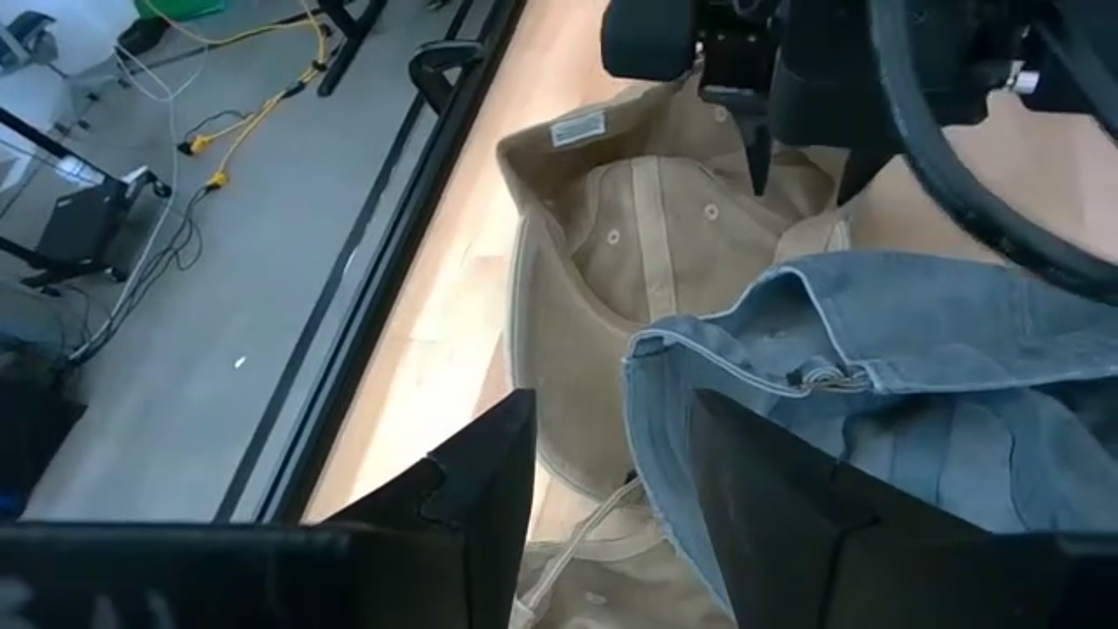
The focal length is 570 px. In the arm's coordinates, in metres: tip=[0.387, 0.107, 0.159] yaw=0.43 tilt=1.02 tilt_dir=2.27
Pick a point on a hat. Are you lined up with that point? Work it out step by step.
Hat: pixel (650, 233)
Spot straight below the gripper: (750, 577)
Offset right in the picture ≈ -0.017 m
Offset up in the picture ≈ 0.175 m
Picture right, in the arm's axes = (cos(yaw), sin(yaw)) = (cos(0.43), sin(0.43)) = (0.909, 0.417)
Picture up, in the arm's axes = (-sin(yaw), cos(yaw)) = (-0.417, 0.909)
Move = offset right × picture right + offset up × picture up = -0.017 × (0.909, 0.417) + 0.175 × (-0.417, 0.909) = (-0.088, 0.152) m
New position = tip + move = (0.387, 0.107) + (-0.088, 0.152) = (0.299, 0.259) m
Length of the move = √((-0.088)² + 0.152²) = 0.176 m
Lined up (within 0.02 m)? 0.176 ≥ 0.02, so no
